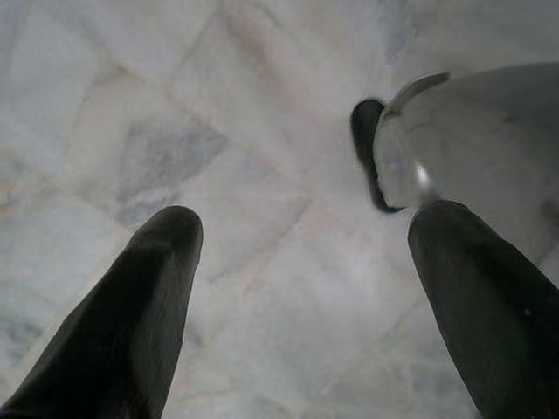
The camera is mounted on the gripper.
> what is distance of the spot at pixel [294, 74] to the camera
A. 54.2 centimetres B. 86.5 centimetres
A.
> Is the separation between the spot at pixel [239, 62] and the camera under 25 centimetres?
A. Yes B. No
B.
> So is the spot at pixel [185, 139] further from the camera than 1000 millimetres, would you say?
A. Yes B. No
B.
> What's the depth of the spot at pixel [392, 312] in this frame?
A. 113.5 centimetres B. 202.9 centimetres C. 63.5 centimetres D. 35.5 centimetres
C.
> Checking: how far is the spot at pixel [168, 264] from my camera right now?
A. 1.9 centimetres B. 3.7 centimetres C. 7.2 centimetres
C.
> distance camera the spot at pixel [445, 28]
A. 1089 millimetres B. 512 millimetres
B.
